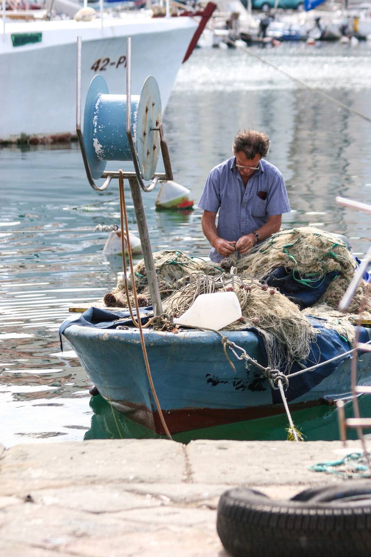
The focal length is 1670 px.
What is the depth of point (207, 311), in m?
9.758
